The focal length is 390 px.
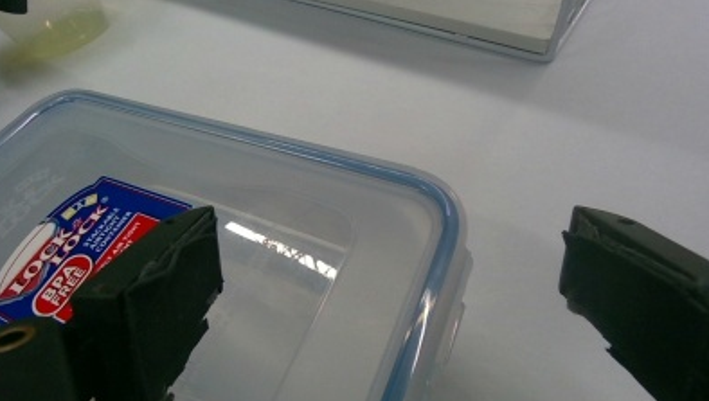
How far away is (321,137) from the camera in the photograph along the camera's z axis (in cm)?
23.4

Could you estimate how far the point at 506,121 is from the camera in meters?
0.219

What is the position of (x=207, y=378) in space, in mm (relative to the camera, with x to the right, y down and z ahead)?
(-62, 75, 164)

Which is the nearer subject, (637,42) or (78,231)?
(78,231)

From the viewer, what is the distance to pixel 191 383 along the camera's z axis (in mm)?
164

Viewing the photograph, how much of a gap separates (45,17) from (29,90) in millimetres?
75

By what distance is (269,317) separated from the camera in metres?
0.175

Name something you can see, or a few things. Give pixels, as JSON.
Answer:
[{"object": "clear lidded box", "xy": [272, 256]}]

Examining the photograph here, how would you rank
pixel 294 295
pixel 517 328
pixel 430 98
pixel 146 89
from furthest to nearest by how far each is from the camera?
pixel 146 89 > pixel 430 98 > pixel 294 295 > pixel 517 328

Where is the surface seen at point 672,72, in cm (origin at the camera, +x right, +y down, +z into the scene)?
(18.2, -7.3, 22.3)

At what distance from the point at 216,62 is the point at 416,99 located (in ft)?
0.523

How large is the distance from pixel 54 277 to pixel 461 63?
0.779 ft

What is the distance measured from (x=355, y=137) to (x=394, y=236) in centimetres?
7.0

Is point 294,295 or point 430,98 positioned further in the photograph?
point 430,98

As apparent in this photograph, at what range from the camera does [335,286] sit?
178mm

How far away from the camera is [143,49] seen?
0.323 metres

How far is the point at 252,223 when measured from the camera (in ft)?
0.672

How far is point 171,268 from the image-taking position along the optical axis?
0.072m
